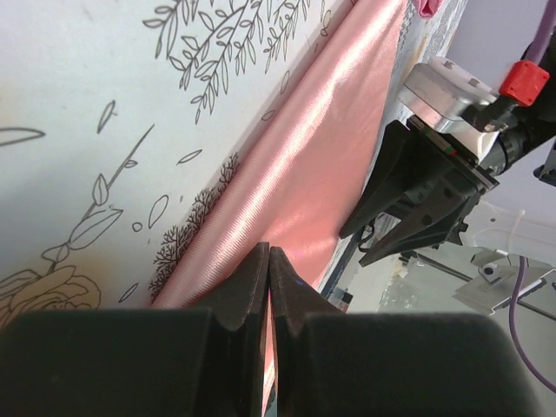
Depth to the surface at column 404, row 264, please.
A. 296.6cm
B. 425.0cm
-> A.
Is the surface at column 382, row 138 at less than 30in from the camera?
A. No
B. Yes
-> B.
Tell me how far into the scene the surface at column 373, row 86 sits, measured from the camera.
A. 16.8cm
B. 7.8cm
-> A.
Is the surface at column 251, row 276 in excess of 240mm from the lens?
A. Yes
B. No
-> B.
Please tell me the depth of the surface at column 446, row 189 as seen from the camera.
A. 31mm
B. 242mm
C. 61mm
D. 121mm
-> B.
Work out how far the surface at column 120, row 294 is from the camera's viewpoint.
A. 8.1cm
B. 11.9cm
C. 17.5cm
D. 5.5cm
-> A.
